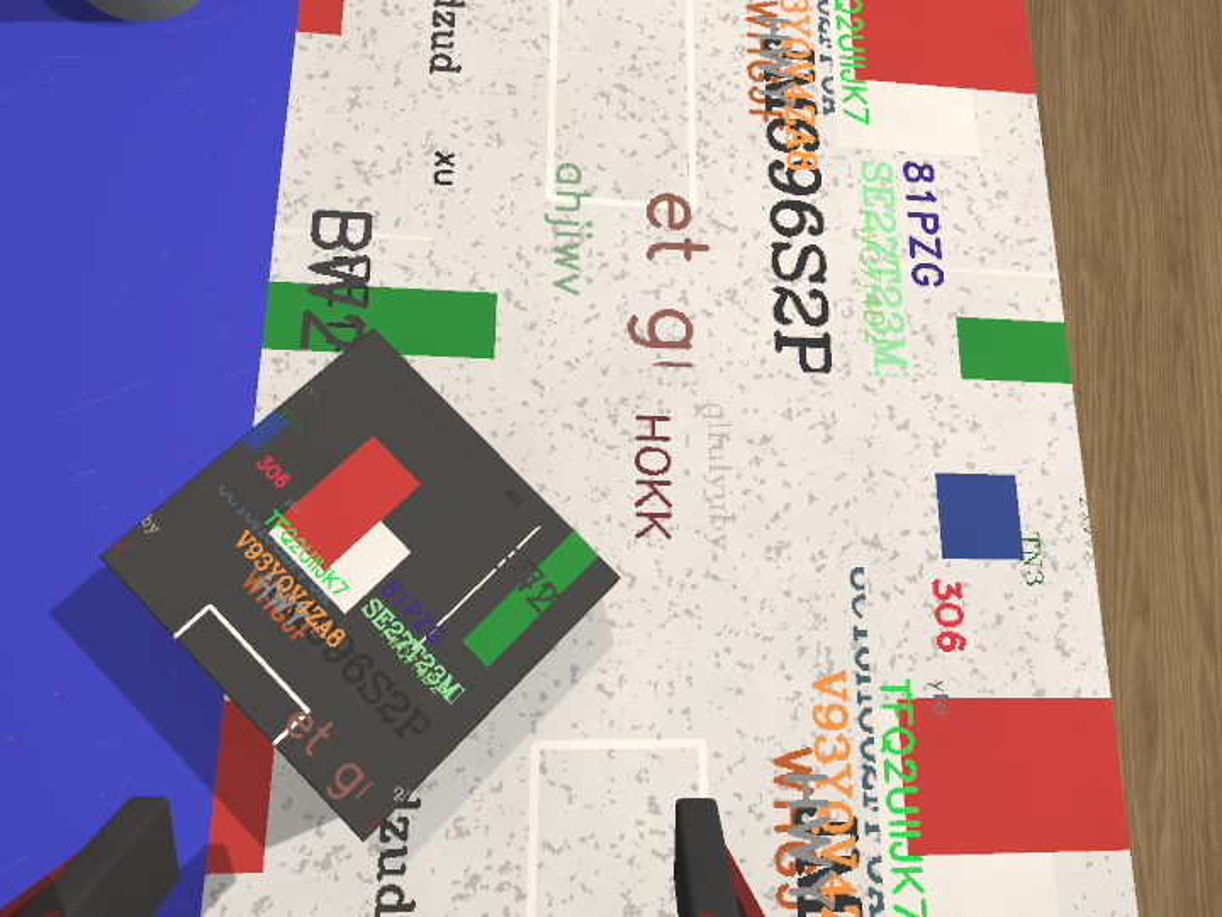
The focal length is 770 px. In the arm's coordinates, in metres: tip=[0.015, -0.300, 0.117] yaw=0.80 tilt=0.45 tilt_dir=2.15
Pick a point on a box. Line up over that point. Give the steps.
Box: at (362, 578)
Where the gripper would land: (485, 707)
Offset right in the picture: about -0.031 m
Offset up in the picture: about 0.041 m
Picture right, in the arm's axes = (cos(yaw), sin(yaw)) = (cos(0.80), sin(0.80)) = (0.697, 0.717)
Picture up, in the arm's axes = (-sin(yaw), cos(yaw)) = (-0.717, 0.697)
Move = offset right * picture right + offset up * picture up = -0.031 * (0.697, 0.717) + 0.041 * (-0.717, 0.697) = (-0.051, 0.006) m
New position = tip + move = (0.015, -0.300) + (-0.051, 0.006) = (-0.036, -0.294) m
Distance to move = sqrt((-0.051)^2 + 0.006^2) = 0.051 m
Lined up to begin with (within 0.02 m)? 0.051 >= 0.02, so no
